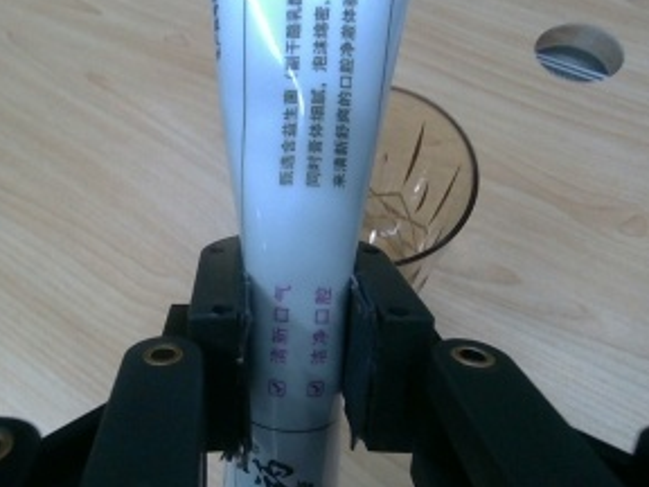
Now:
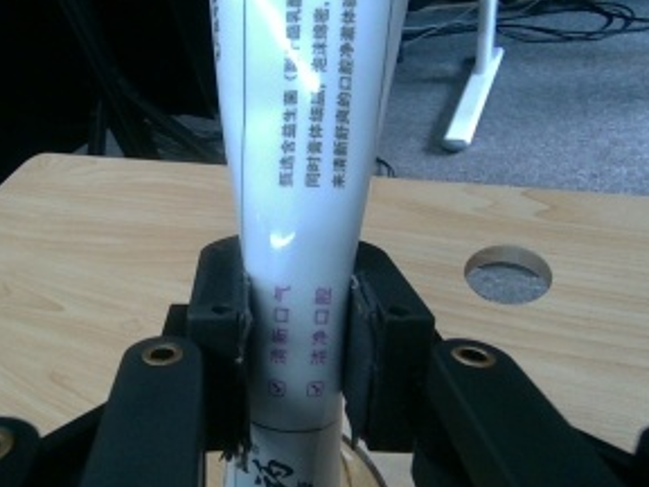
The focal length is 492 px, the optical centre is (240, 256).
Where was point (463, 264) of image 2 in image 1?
[535, 37]
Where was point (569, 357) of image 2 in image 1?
[614, 135]
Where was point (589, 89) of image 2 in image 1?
out of view
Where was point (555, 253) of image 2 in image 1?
[634, 41]
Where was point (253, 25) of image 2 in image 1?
moved
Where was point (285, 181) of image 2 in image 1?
moved
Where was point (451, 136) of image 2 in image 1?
out of view
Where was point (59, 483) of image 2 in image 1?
on the gripper
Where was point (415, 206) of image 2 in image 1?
out of view
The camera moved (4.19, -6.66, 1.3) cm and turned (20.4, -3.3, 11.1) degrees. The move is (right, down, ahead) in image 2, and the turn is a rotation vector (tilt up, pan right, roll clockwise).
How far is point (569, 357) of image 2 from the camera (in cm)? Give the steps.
Match in image 1: (614, 135)
Lens distortion: small
With the camera's turn undone = (614, 135) rotated by (-20.4, 3.3, -11.1) degrees = (627, 238)
Shift in y = 238 - 357 = -119 px
Pixels from centre = 238 - 256 = -18 px
Depth = (focal length · move down - pixels from centre · move ahead) / shift = (492 · (-6.66) - (-18) · 1.3) / (-119) = (-3276.72 - (-23.4)) / (-119) = -3253.32 / (-119) = 27.3 cm
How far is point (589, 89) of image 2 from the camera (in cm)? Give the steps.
Match in image 1: out of view, so can't triangulate
Depth ≈ 127.7 cm
